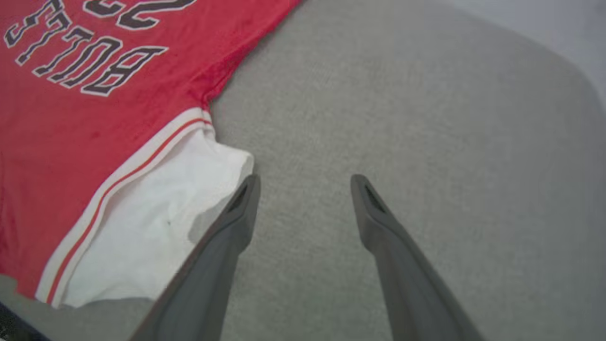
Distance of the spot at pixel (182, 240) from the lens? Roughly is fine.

156 mm

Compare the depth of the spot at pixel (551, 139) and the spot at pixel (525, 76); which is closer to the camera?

the spot at pixel (551, 139)

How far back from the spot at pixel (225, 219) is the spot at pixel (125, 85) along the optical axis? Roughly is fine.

112 mm

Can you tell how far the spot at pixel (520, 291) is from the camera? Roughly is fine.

165 mm

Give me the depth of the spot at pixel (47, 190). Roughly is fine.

159 mm

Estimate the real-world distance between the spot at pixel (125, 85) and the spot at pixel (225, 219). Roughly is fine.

188 mm

